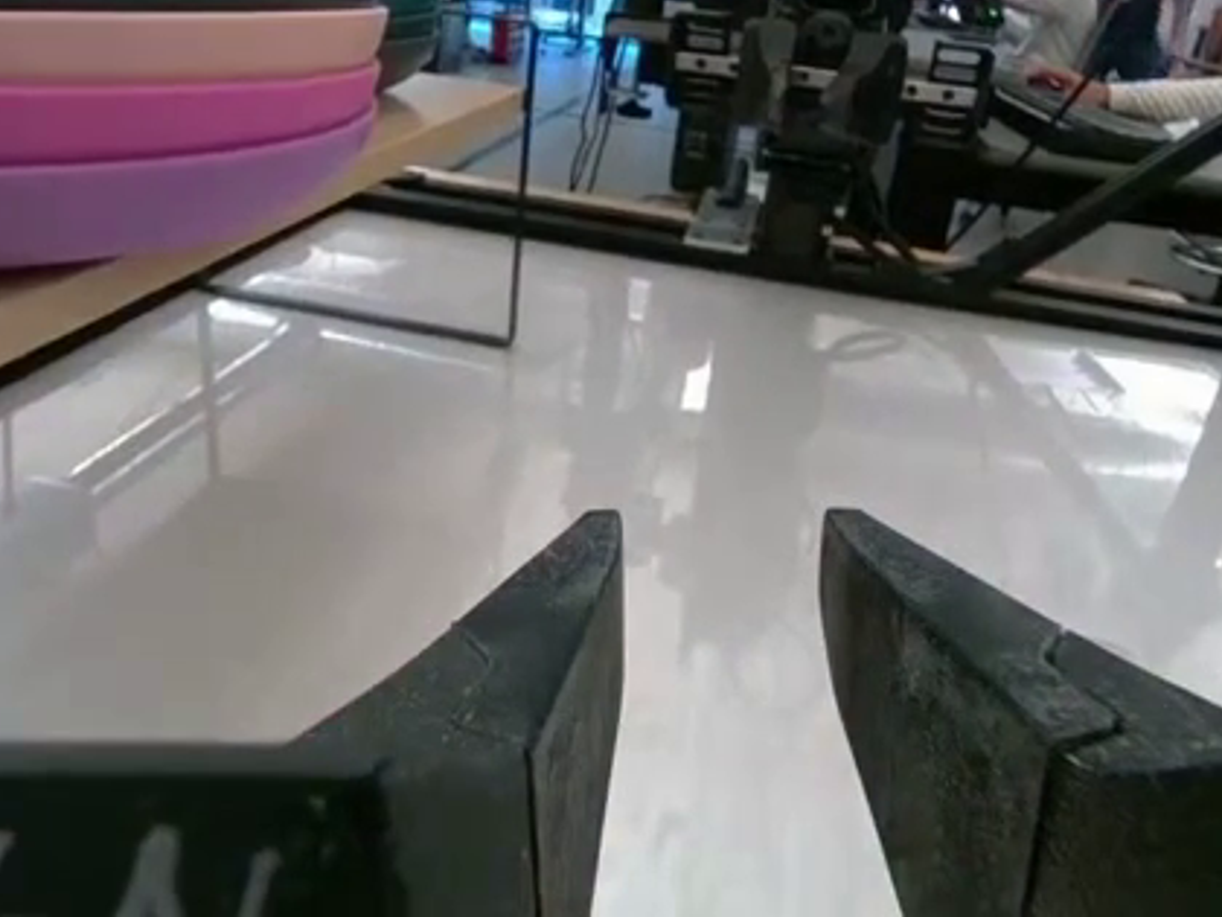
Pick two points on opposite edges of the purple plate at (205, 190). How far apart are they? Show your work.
Real size ≈ 2.1 cm
Edges: (73, 163), (81, 259)
Apparent size = √((81 - 73)² + (259 - 163)²) = 96 px
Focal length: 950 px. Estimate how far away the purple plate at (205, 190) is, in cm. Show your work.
Depth = focal length · real size / apparent size = 950 · 2.1 / 96 = 20.8 cm
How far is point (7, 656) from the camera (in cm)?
31.5
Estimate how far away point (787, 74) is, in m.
0.535
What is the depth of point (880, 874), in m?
0.279
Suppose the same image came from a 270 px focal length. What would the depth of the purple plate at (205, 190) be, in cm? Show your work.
Depth = focal length · real size / apparent size = 270 · 2.1 / 96 = 5.9 cm
